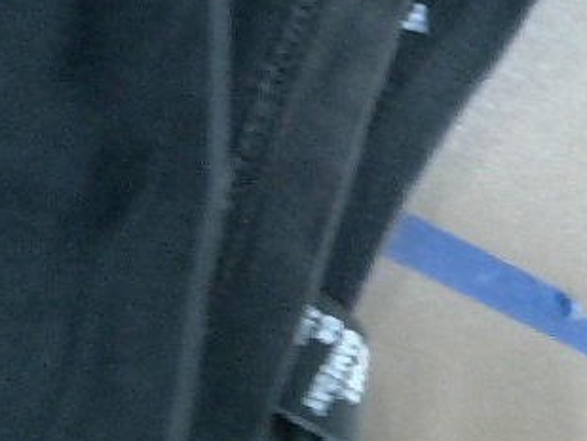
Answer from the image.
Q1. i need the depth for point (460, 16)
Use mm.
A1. about 173 mm

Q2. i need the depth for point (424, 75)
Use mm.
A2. about 169 mm

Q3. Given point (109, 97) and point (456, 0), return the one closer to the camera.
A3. point (109, 97)

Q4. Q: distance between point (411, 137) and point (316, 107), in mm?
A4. about 21 mm

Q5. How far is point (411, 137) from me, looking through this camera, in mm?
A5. about 165 mm

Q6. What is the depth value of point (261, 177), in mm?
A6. about 151 mm

